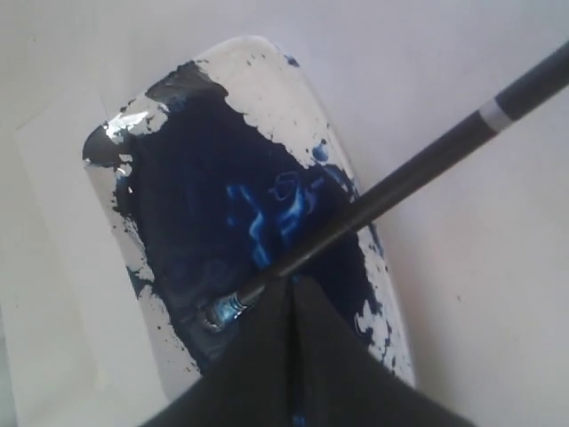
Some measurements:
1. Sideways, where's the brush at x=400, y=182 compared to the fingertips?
0.045 m right.
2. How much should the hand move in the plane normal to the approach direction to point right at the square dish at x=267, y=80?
0.008 m left and 0.051 m up.
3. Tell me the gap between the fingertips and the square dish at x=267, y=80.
0.128 m.
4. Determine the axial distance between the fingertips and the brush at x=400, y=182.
0.063 m.
